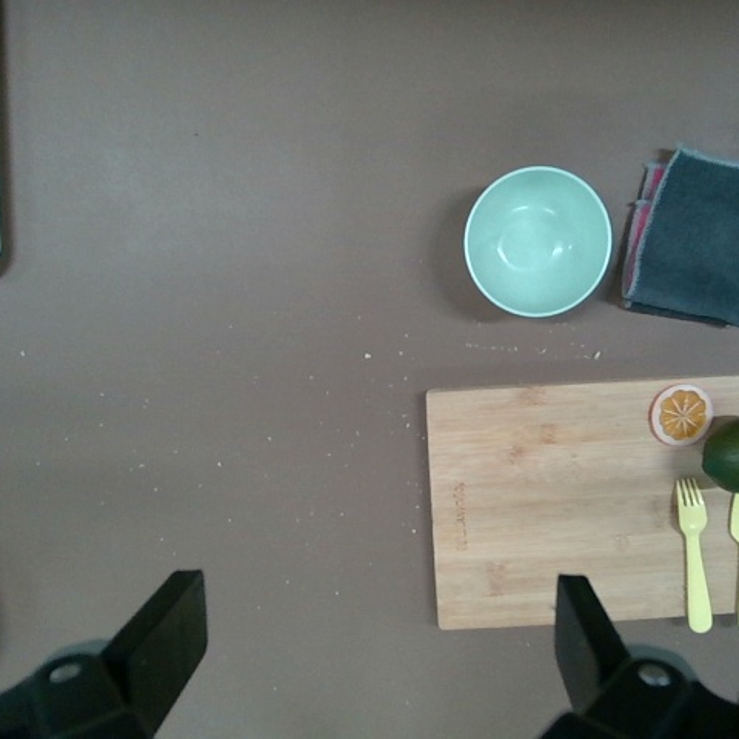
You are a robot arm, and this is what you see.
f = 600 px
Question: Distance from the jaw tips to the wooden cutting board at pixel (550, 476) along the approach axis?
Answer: 38.0 centimetres.

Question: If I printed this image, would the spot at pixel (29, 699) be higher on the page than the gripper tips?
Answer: No.

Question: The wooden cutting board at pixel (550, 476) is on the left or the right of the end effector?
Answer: Right.

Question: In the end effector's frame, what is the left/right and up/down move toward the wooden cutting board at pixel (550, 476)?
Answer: 13.0 centimetres right, then 8.2 centimetres down.

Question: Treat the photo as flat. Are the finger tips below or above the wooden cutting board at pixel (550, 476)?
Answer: Below.

